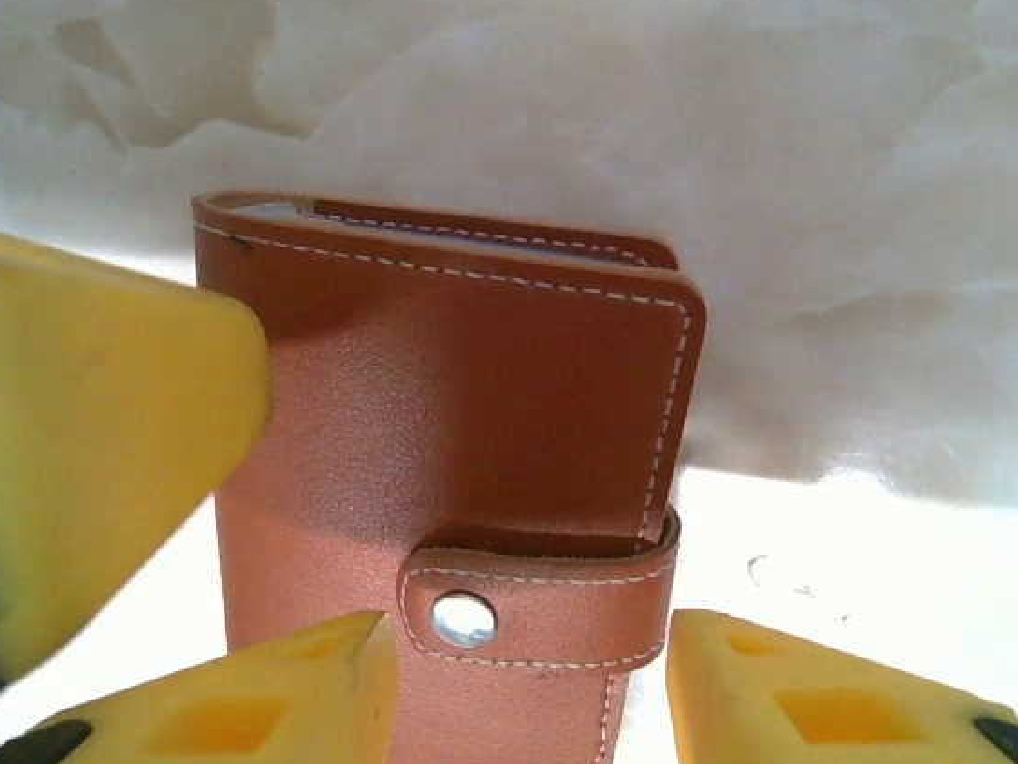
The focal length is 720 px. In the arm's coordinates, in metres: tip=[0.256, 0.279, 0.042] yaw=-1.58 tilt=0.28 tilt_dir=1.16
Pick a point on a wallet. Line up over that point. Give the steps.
Wallet: pixel (460, 470)
Where the gripper would land: (545, 609)
Error right in the image ≈ -0.012 m
Error up in the image ≈ 0.019 m
Image right, in the arm's axes = (cos(yaw), sin(yaw)) = (cos(-1.58), sin(-1.58)) = (-0.009, -1.000)
Image up, in the arm's axes = (-sin(yaw), cos(yaw)) = (1.000, -0.009)
Move = error right · image right + error up · image up = -0.012 · (-0.009, -1.000) + 0.019 · (1.000, -0.009) = (0.019, 0.012) m
Target = tip + move = (0.256, 0.279) + (0.019, 0.012) = (0.275, 0.291) m
Distance to move = √(0.019² + 0.012²) = 0.022 m
Lined up before the move (within 0.02 m)? 0.022 ≥ 0.02, so no
